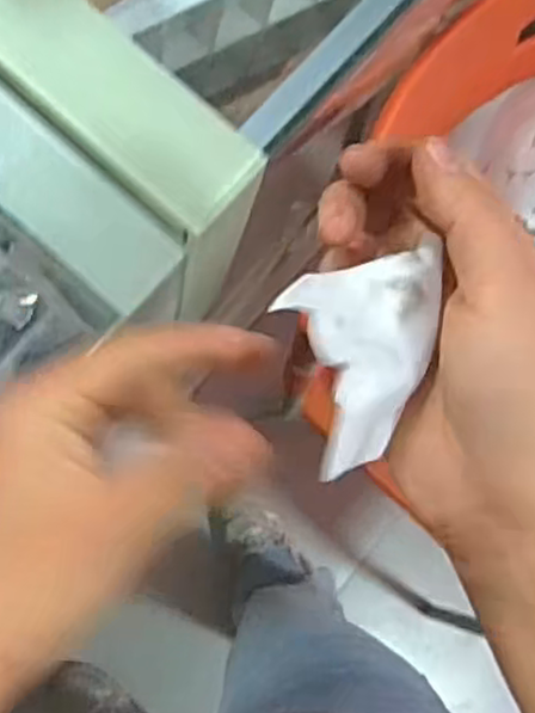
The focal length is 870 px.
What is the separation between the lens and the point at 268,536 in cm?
118.8

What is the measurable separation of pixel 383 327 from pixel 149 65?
237mm

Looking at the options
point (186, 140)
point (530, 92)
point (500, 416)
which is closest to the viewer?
point (500, 416)

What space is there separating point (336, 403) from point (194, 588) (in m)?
1.15

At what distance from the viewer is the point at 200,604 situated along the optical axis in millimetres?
1309

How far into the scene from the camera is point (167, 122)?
0.42 m

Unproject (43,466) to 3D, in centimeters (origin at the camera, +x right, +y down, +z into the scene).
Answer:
(-6.0, 2.9, 22.7)

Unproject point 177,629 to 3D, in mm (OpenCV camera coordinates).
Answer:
(-138, 416, 1300)

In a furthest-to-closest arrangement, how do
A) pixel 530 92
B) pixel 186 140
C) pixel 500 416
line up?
1. pixel 530 92
2. pixel 186 140
3. pixel 500 416

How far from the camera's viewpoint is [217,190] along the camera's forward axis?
420 millimetres

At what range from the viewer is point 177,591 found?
1.33 metres

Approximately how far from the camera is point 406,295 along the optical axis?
10.50 inches

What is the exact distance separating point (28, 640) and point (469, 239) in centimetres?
16.1

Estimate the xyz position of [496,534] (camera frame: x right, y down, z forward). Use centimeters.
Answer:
(6.5, 5.1, 25.2)

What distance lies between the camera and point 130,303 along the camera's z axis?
40.7 cm

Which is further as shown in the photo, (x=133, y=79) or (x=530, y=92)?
(x=530, y=92)

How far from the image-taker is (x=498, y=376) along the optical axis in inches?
9.31

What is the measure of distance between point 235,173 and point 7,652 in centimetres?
26.8

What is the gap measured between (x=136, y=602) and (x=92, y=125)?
3.432ft

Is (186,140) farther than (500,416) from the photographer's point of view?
Yes

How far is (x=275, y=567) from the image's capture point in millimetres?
1168

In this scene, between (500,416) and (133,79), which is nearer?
(500,416)

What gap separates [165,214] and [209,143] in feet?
0.14
